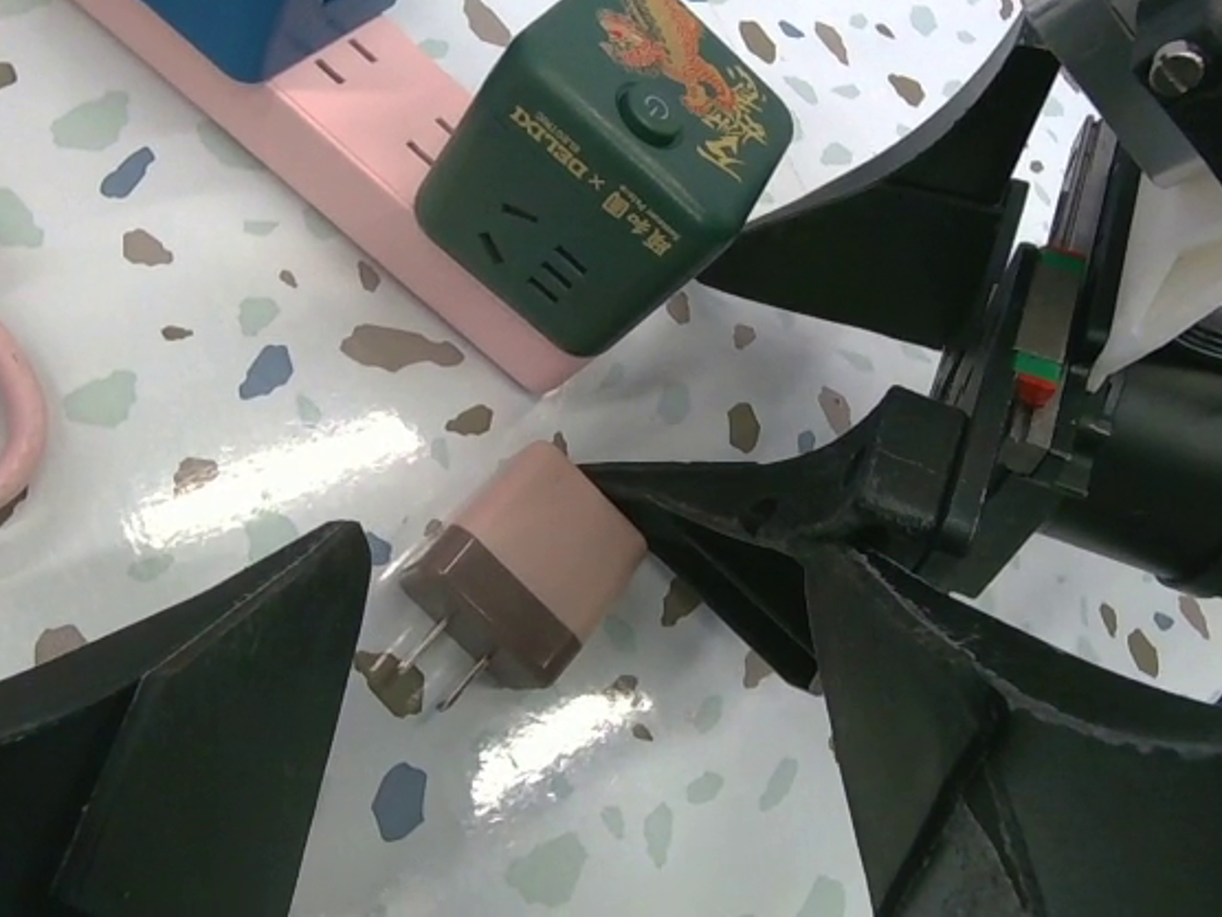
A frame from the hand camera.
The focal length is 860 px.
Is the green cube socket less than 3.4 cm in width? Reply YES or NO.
NO.

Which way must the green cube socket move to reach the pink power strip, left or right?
left

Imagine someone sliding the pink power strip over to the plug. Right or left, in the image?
right

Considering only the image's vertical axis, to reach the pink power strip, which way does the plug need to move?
up

